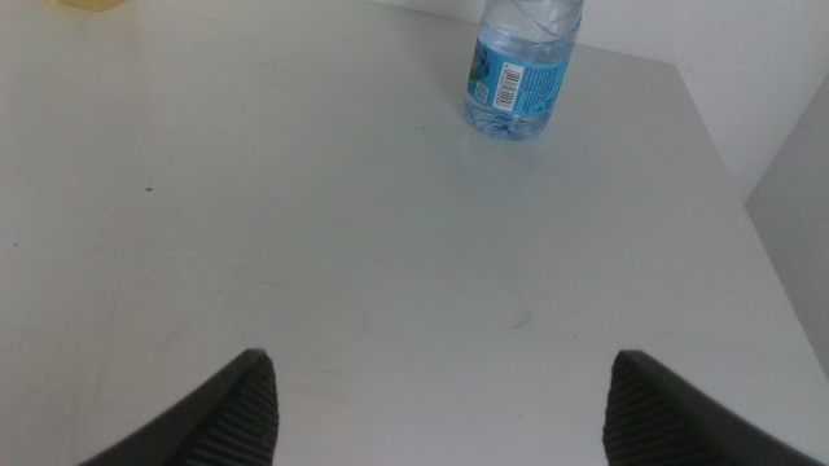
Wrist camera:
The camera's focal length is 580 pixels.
[request] Is the bottle located at <527, 31> less than 60 centimetres away from the gripper tips or not?
A) No B) Yes
[reply] B
